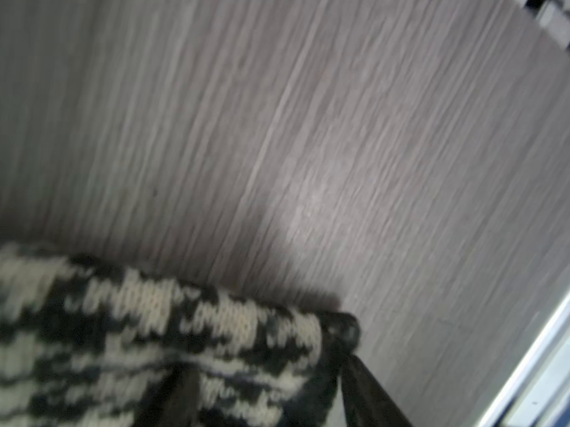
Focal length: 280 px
Operator: Depth order question: does the surface at x=295, y=393 come after the surface at x=115, y=137 going away from the camera? Answer in JSON.
Robot: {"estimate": true}
Operator: From the surface at x=115, y=137, how far is the surface at x=224, y=367? Give it in millimetres. Answer in JSON.
Robot: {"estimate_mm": 66}
Operator: Does the surface at x=455, y=303 lie beyond 230 mm of the camera? Answer in JSON.
Robot: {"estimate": false}
Operator: Need depth of the surface at x=187, y=184 from the camera. Give it in millimetres. Answer in JSON.
Robot: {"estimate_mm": 77}
Operator: Tell me the distance between the camera and the surface at x=224, y=367. Give it in millimetres. Answer in JSON.
Robot: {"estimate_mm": 81}
Operator: How far does the surface at x=566, y=21 lie from the point of view of this shot? Give it in millimetres. Answer in JSON.
Robot: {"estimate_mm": 88}
